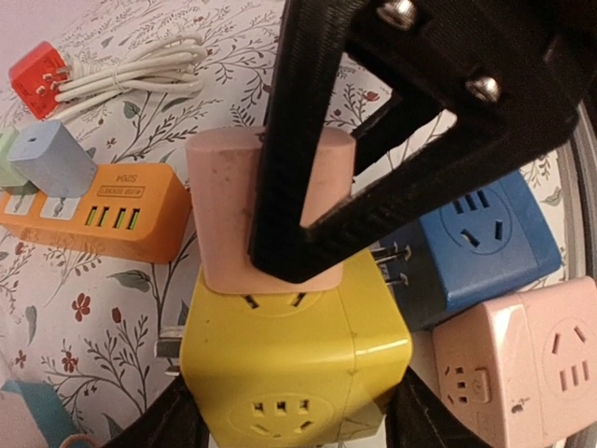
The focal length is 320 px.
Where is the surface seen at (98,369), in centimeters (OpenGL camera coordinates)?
(-11.2, -8.4, -14.3)

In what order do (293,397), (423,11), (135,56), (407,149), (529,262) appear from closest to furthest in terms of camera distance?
(423,11) → (293,397) → (529,262) → (407,149) → (135,56)

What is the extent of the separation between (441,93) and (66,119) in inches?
13.02

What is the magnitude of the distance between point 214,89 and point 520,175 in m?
0.226

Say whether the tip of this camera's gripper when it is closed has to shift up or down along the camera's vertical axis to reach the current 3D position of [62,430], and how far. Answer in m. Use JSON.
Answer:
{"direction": "down", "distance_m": 0.061}

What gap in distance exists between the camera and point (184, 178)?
0.198 metres

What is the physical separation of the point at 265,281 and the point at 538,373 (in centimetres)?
9.6

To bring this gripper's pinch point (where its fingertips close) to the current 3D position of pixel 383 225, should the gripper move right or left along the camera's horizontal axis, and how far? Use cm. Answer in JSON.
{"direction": "right", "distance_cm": 1.9}

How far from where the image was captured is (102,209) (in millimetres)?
155

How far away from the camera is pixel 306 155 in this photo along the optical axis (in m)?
0.061

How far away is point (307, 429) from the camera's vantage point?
0.084 meters

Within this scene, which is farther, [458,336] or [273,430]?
[458,336]

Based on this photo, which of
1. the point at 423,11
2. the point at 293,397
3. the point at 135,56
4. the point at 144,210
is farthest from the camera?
the point at 135,56

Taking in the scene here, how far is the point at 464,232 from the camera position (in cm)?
10.5

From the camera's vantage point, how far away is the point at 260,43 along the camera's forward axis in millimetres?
270

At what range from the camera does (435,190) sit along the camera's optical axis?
6.2 cm

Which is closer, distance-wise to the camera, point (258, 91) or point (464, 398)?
point (464, 398)

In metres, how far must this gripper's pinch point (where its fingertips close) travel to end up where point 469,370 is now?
0.066

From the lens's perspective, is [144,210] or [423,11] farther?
[144,210]

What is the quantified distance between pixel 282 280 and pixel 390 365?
0.116ft

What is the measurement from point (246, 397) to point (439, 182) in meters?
0.069

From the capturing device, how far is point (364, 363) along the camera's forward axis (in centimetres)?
7.1

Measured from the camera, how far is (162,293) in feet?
0.533

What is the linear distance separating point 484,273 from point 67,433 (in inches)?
8.39

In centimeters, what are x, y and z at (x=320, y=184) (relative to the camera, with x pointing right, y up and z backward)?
(0.6, 0.8, -7.2)

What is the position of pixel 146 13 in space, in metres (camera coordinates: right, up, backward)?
(-0.209, 0.290, -0.348)

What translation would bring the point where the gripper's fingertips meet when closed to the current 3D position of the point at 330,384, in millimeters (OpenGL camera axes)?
(8, 10, 20)
